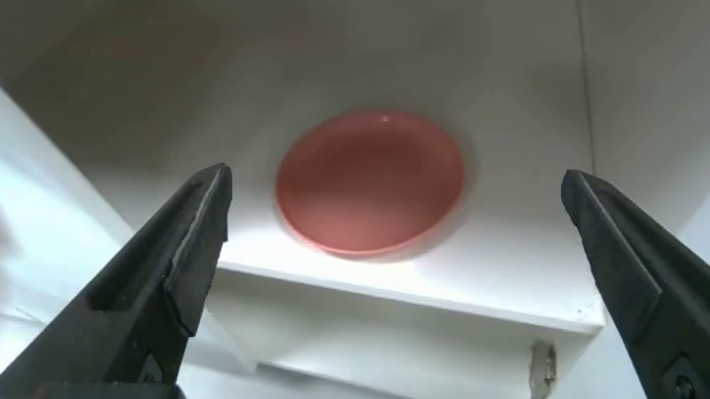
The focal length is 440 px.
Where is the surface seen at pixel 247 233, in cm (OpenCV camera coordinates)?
(-9.8, 3.1, 40.7)

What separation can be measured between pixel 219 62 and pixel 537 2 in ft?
1.49

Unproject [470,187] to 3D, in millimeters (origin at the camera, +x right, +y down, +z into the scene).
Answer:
(111, -11, 414)

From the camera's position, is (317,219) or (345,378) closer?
(317,219)

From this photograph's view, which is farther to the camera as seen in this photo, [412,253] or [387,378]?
[387,378]

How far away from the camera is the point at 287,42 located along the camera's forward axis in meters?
0.61

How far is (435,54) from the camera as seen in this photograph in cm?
56.4

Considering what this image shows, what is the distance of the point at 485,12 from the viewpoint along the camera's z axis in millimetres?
613

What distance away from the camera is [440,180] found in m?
0.40

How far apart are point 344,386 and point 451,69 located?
1.430ft

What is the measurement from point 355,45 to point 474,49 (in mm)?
160

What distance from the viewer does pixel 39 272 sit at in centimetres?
39.9

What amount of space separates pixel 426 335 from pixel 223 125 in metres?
0.38

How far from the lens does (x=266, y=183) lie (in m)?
0.45

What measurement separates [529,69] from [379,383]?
44.3 centimetres

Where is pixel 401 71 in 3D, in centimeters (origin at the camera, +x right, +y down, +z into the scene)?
(6.0, -16.1, 54.9)

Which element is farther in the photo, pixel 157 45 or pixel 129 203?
pixel 157 45

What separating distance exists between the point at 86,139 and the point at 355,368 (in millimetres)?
444

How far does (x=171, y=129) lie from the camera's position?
0.52 metres

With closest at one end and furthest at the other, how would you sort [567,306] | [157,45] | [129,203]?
[567,306] < [129,203] < [157,45]

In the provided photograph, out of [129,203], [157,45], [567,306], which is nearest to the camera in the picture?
[567,306]

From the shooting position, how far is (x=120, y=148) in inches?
19.97

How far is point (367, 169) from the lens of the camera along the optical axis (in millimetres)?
417
